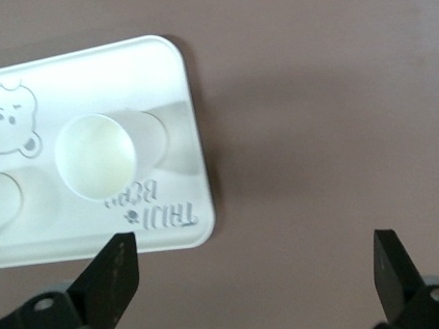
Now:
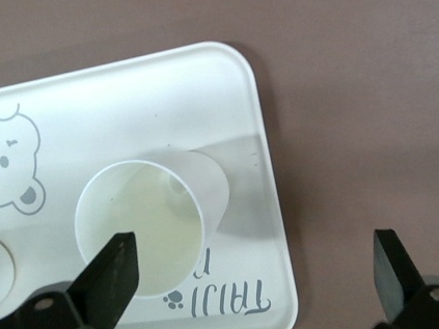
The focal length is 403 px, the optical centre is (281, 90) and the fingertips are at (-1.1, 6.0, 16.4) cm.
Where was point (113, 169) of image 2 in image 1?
[80, 121]
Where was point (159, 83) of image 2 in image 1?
[118, 64]
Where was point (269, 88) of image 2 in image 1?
[194, 68]
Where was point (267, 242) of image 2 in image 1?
[193, 176]
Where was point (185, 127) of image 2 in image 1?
[137, 95]
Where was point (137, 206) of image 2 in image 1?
[99, 148]
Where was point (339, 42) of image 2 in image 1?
[243, 35]
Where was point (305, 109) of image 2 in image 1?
[219, 83]
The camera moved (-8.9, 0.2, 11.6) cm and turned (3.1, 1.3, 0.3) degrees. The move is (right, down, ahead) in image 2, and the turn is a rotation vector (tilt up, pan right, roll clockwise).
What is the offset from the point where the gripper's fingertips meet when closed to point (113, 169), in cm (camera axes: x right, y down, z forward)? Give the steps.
Match in image 1: (80, 121)
Lens distortion: small
Corrected for the turn = (80, 121) rotated by (-3.1, -1.3, -0.3) degrees = (67, 145)
Disparity in x = 67 - 113 = -46 px
Pixels from centre = 67 - 281 = -214 px
Depth = (focal length × move right - pixels from centre × move ahead) / disparity = (403 × (-8.9) - (-214) × 11.6) / (-46) = (-3586.7 - (-2482.4)) / (-46) = -1104.3 / (-46) = 24.0 cm
Right of the camera = (x - centre x) × depth / focal length = (113 - 281) × 24.0 / 403 = -10.0 cm
Down from the camera = (y - centre y) × depth / focal length = (169 - 90) × 24.0 / 403 = 4.7 cm
Offset = (right, down, depth) - fingertips = (-10.0, 4.7, 24.0) - (-1.1, 6.0, 16.4) = (-8.9, -1.3, 7.6) cm
Is that point where the fingertips would close? no
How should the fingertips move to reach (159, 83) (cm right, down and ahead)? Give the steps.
Match in image 1: (118, 64)
Lens distortion: small
Corrected for the turn = (118, 64) rotated by (-3.1, -1.3, -0.3) degrees = (108, 87)
Disparity in x = 108 - 159 = -51 px
Pixels from centre = 108 - 281 = -173 px
Depth = (focal length × move right - pixels from centre × move ahead) / disparity = (403 × (-8.9) - (-173) × 11.6) / (-51) = (-3586.7 - (-2006.8)) / (-51) = -1579.9 / (-51) = 31.0 cm
Right of the camera = (x - centre x) × depth / focal length = (159 - 281) × 31.0 / 403 = -9.4 cm
Down from the camera = (y - centre y) × depth / focal length = (83 - 90) × 31.0 / 403 = -0.5 cm
Offset = (right, down, depth) - fingertips = (-9.4, -0.5, 31.0) - (-1.1, 6.0, 16.4) = (-8.3, -6.5, 14.6) cm
Is that point where the fingertips would close? no
